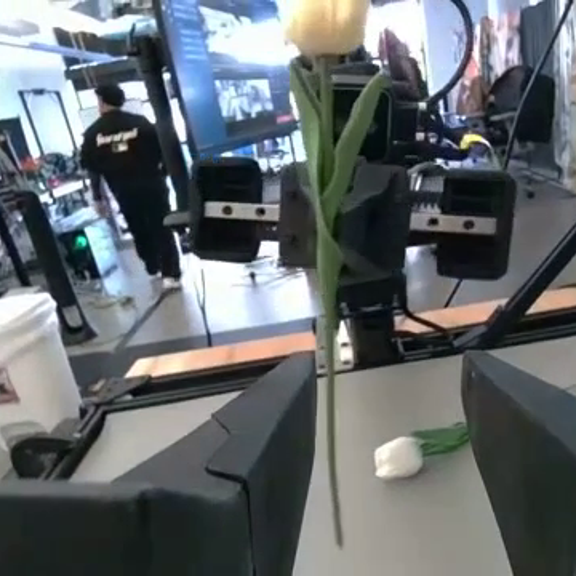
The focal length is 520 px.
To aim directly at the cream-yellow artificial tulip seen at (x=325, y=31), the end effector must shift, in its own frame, up.
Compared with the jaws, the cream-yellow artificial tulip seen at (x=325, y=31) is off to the left.
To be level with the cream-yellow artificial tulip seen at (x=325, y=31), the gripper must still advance 5 inches.
